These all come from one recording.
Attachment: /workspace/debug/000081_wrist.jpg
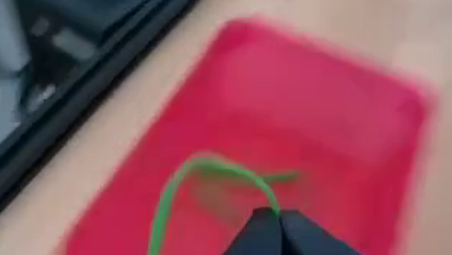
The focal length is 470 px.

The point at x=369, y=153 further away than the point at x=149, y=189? Yep.
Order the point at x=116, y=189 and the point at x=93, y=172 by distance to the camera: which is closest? point at x=116, y=189
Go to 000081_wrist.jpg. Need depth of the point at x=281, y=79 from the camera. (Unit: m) 0.296
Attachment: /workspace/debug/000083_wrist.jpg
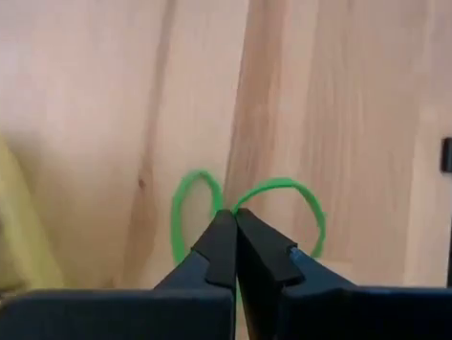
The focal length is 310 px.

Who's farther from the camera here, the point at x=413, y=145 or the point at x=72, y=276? point at x=413, y=145
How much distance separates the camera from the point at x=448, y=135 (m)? 0.244
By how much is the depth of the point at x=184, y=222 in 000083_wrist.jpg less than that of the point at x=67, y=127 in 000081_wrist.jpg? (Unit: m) 0.130
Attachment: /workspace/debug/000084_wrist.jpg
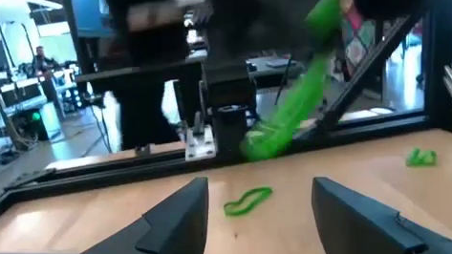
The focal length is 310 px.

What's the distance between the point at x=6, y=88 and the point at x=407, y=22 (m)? 4.260
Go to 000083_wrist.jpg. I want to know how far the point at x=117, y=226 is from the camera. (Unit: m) 0.145
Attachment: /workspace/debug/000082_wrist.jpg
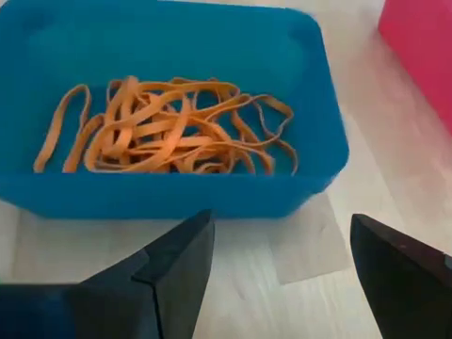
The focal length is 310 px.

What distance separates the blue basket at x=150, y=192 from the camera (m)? 0.165
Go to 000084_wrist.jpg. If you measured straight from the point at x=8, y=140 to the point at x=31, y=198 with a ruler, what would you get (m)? 3.890
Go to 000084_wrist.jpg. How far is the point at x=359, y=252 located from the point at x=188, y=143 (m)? 0.500
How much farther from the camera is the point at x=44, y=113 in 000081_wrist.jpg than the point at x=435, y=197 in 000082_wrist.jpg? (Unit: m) 0.075
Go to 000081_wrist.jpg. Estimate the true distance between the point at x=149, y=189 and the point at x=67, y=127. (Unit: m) 0.076
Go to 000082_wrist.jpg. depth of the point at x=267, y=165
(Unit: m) 0.208
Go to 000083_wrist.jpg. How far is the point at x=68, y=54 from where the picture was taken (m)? 0.138
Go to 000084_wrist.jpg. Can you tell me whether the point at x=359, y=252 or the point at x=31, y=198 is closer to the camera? point at x=359, y=252
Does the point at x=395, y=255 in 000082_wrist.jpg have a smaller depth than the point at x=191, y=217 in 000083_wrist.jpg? Yep.
